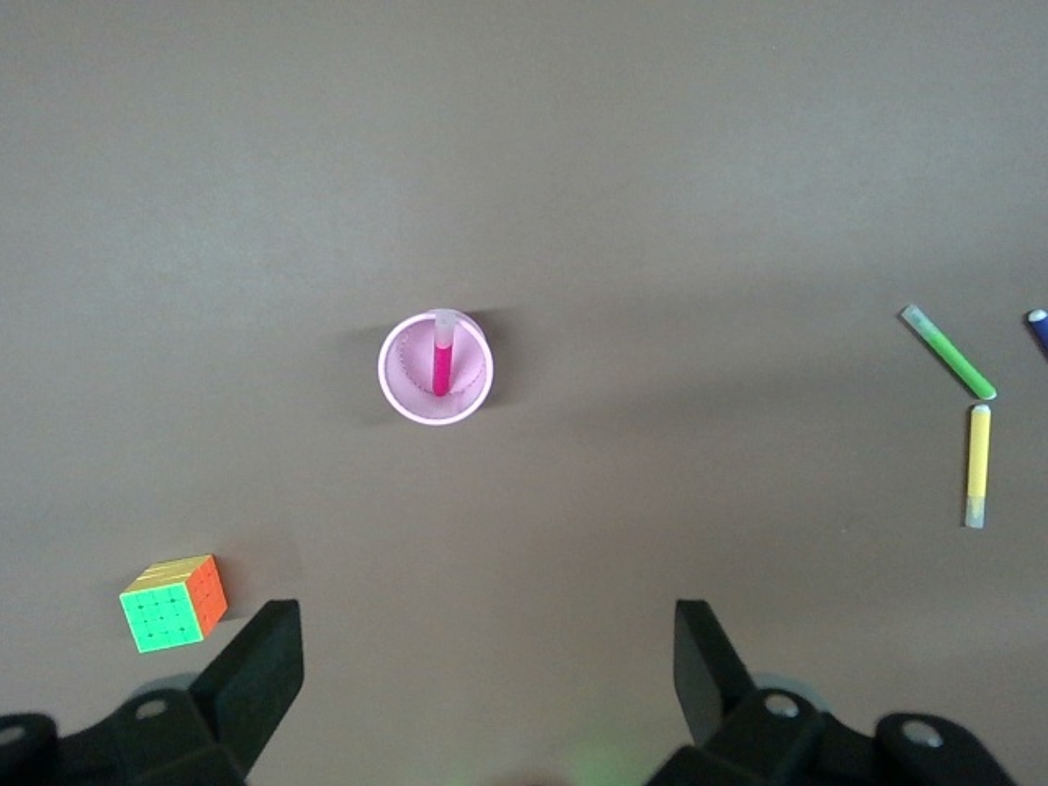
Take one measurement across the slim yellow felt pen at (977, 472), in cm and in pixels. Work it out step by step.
Real size ~ 13.4 cm
Endpoints: (974, 528), (981, 405)
Apparent size = sqrt((981 - 974)**2 + (528 - 405)**2) = 123 px
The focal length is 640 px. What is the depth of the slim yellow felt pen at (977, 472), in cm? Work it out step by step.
Distance = focal length * real size / apparent size = 640 * 13.4 / 123 = 69.7 cm
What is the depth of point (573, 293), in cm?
59.4
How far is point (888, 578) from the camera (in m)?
0.68
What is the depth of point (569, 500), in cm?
63.5
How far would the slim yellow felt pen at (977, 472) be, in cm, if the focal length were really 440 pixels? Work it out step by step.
Distance = focal length * real size / apparent size = 440 * 13.4 / 123 = 47.9 cm
